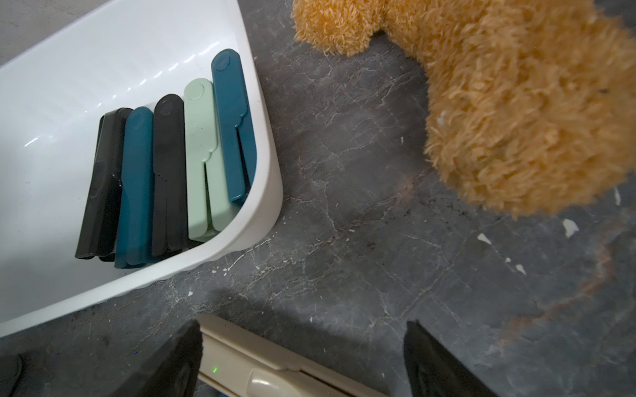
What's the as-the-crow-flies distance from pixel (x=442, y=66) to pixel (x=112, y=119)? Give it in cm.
28.1
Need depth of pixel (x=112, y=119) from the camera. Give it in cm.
21.6
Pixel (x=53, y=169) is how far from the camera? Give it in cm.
25.9
